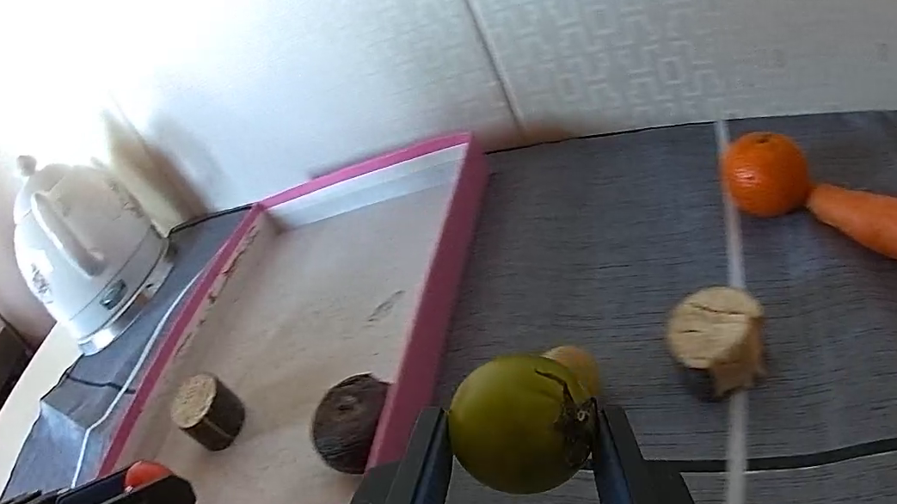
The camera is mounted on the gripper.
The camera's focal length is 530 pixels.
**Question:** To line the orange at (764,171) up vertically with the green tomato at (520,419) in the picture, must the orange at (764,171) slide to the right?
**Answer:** no

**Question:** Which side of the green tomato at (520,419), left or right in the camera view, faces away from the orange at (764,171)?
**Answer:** left

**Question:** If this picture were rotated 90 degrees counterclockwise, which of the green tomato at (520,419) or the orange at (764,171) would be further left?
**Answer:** the orange

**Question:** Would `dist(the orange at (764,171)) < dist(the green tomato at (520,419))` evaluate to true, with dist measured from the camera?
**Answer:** no

